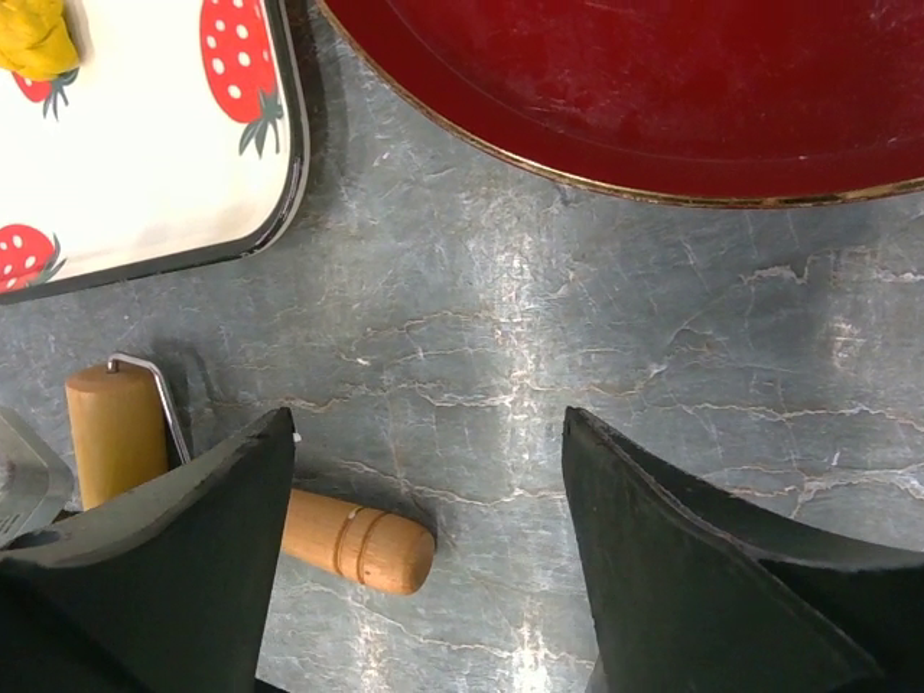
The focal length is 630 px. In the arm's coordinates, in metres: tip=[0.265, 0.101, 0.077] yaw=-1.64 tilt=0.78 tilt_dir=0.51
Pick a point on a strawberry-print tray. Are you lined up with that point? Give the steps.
Strawberry-print tray: pixel (110, 173)
Where the gripper would land if lowered straight down: (533, 350)
Gap right in the picture ≈ -0.205 m
Gap up in the picture ≈ 0.062 m
Picture right, in the arm's axes = (cos(yaw), sin(yaw)) = (cos(-1.64), sin(-1.64)) = (-0.069, -0.998)
Picture up, in the arm's axes = (-sin(yaw), cos(yaw)) = (0.998, -0.069)
Move = gap right × picture right + gap up × picture up = -0.205 × (-0.069, -0.998) + 0.062 × (0.998, -0.069) = (0.076, 0.200) m
New position = tip + move = (0.265, 0.101) + (0.076, 0.200) = (0.341, 0.301) m
Distance to move = √(0.076² + 0.200²) = 0.214 m
Lined up (within 0.02 m)? 0.214 ≥ 0.02, so no
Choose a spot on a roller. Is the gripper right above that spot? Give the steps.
Roller: pixel (361, 542)
Where the gripper would land if lowered straight down: (533, 350)
Gap right in the picture ≈ -0.060 m
Gap up in the picture ≈ -0.078 m
Picture right, in the arm's axes = (cos(yaw), sin(yaw)) = (cos(-1.64), sin(-1.64)) = (-0.069, -0.998)
Picture up, in the arm's axes = (-sin(yaw), cos(yaw)) = (0.998, -0.069)
Move = gap right × picture right + gap up × picture up = -0.060 × (-0.069, -0.998) + (-0.078) × (0.998, -0.069) = (-0.074, 0.065) m
New position = tip + move = (0.265, 0.101) + (-0.074, 0.065) = (0.191, 0.166) m
Distance to move = √((-0.074)² + 0.065²) = 0.098 m
Lined up (within 0.02 m)? 0.098 ≥ 0.02, so no
